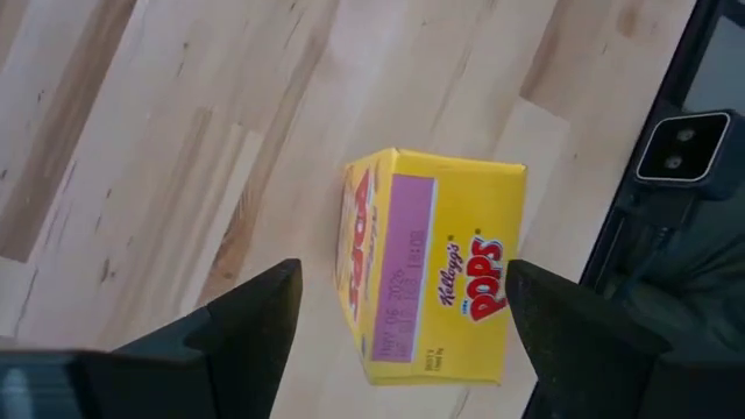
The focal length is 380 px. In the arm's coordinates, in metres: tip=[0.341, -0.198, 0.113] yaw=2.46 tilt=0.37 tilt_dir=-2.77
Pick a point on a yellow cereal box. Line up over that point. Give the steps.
Yellow cereal box: pixel (433, 205)
Spot straight below the gripper: (410, 278)
Error right in the image ≈ 0.004 m
Error up in the image ≈ 0.022 m
Image right, in the arm's axes = (cos(yaw), sin(yaw)) = (cos(2.46), sin(2.46)) = (-0.777, 0.630)
Image up, in the arm's axes = (-sin(yaw), cos(yaw)) = (-0.630, -0.777)
Move = error right × image right + error up × image up = 0.004 × (-0.777, 0.630) + 0.022 × (-0.630, -0.777) = (-0.017, -0.015) m
Goal = tip + move = (0.341, -0.198) + (-0.017, -0.015) = (0.324, -0.213) m
Length of the move = √((-0.017)² + (-0.015)²) = 0.023 m
Lined up before moving (within 0.02 m)? 0.023 ≥ 0.02, so no
